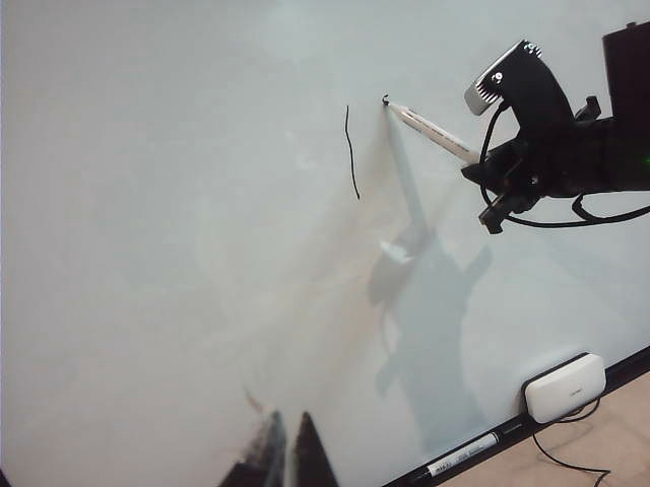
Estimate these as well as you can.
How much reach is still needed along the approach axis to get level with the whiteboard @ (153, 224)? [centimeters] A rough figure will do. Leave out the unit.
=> 35
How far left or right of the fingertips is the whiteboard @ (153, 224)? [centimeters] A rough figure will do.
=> left 17
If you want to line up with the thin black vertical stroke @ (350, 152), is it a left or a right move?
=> right
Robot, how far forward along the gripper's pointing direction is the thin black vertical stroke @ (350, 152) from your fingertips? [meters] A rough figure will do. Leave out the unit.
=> 0.43
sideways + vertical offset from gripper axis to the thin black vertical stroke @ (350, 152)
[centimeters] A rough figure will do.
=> right 2, down 8
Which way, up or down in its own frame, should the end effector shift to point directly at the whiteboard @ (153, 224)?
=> down
